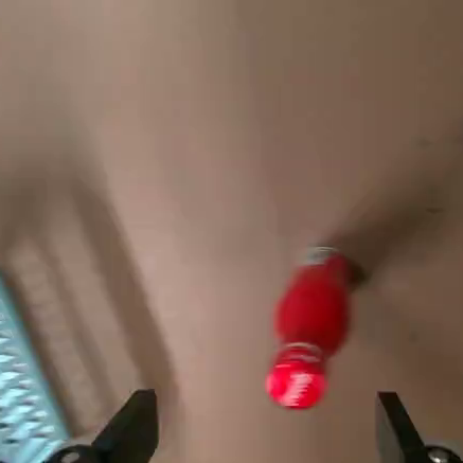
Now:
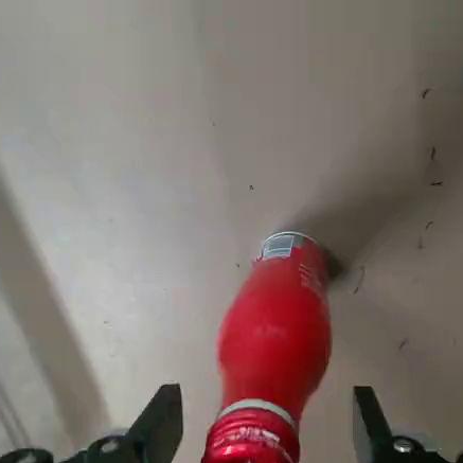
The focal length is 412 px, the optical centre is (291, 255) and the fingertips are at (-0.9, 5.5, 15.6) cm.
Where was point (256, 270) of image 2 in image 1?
[300, 273]
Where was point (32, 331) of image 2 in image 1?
[126, 322]
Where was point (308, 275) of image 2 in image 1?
[337, 279]
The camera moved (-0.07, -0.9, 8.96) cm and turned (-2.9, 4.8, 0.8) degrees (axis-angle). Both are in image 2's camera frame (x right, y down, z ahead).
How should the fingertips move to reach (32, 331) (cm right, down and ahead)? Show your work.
In image 1: (126, 322)
Lens distortion: small
Corrected for the turn = (126, 322) rotated by (2.9, -4.8, -0.8) degrees = (87, 305)
Disparity in x = 87 - 32 = 55 px
Pixels from centre = 87 - 291 = -204 px
Depth = (focal length * move right - pixels from centre * move ahead) / disparity = (412 * (-0.07) - (-204) * 8.96) / 55 = (-28.84 - (-1827.84)) / 55 = 1799 / 55 = 32.7 cm
Right of the camera: about -20.8 cm
Down from the camera: about 6.1 cm
Offset = (right, down, depth) - fingertips = (-20.8, 6.1, 32.7) - (-0.9, 5.5, 15.6) = (-19.9, 0.6, 17.1) cm
Would closing now pinch that exact spot? no
